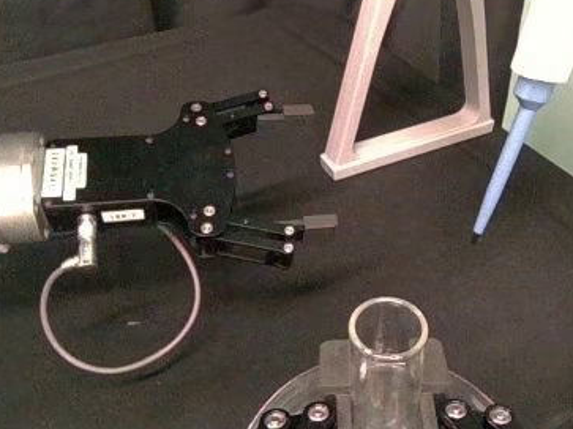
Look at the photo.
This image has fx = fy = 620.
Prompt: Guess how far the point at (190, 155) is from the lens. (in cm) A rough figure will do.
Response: 34

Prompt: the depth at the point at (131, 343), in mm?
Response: 391

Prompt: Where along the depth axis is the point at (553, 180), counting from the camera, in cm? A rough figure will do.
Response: 49

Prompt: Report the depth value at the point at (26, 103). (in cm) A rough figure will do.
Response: 62

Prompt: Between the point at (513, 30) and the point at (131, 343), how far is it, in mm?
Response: 663

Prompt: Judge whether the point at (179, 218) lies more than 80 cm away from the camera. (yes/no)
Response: No

